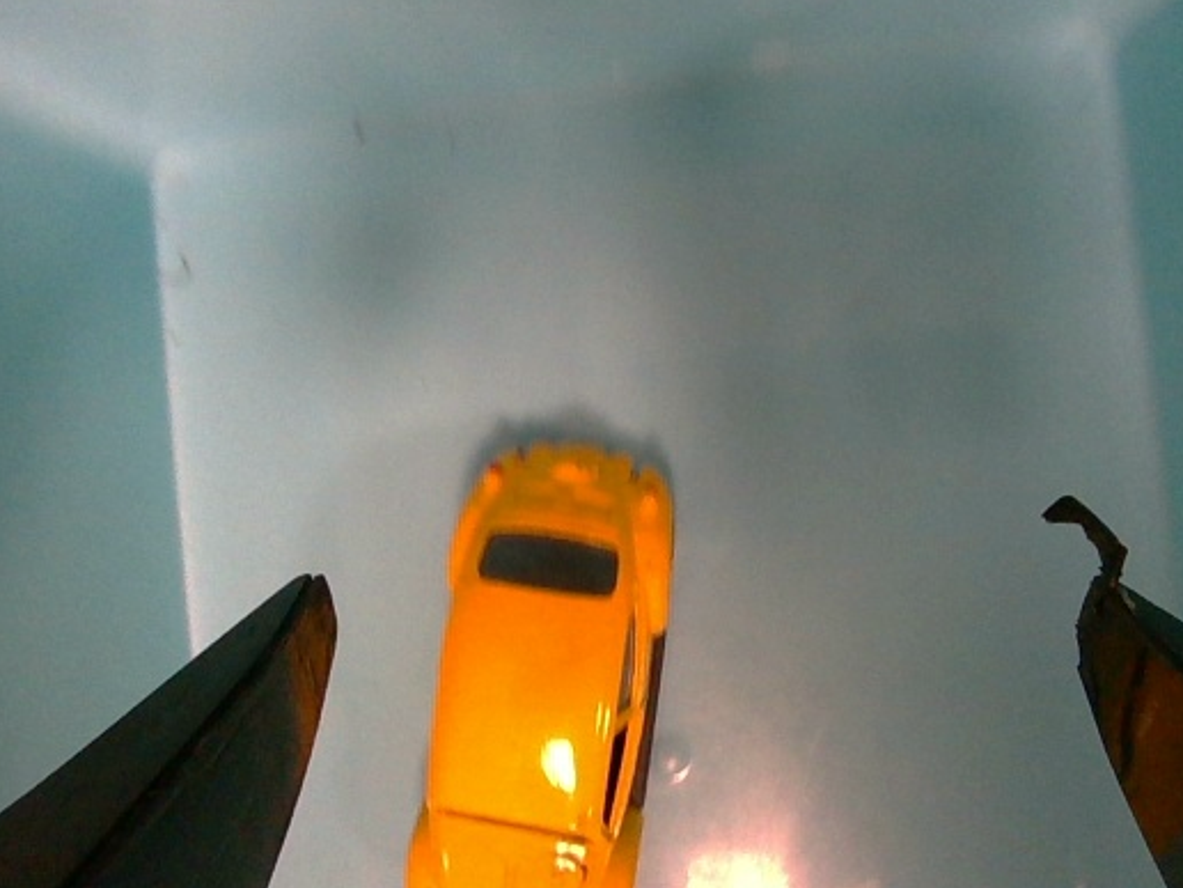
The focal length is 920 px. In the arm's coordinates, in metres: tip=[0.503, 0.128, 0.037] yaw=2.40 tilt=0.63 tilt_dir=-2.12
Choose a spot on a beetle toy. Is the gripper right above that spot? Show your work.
Beetle toy: at (542, 687)
Spot straight below the gripper: (699, 531)
Error right in the image ≈ -0.028 m
Error up in the image ≈ -0.027 m
Image right, in the arm's axes = (cos(yaw), sin(yaw)) = (cos(2.40), sin(2.40)) = (-0.737, 0.675)
Image up, in the arm's axes = (-sin(yaw), cos(yaw)) = (-0.675, -0.737)
Move = error right × image right + error up × image up = -0.028 × (-0.737, 0.675) + (-0.027) × (-0.675, -0.737) = (0.039, 0.001) m
New position = tip + move = (0.503, 0.128) + (0.039, 0.001) = (0.542, 0.129) m
Length of the move = √(0.039² + 0.001²) = 0.039 m
Lined up (within 0.02 m)? 0.039 ≥ 0.02, so no
